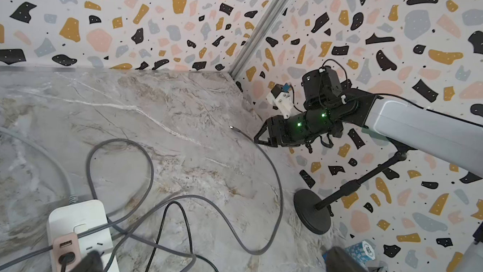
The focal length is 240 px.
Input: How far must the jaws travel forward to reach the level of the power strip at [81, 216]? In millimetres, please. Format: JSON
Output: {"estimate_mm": 201}
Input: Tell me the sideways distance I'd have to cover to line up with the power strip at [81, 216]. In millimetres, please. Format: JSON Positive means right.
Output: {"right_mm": -195}
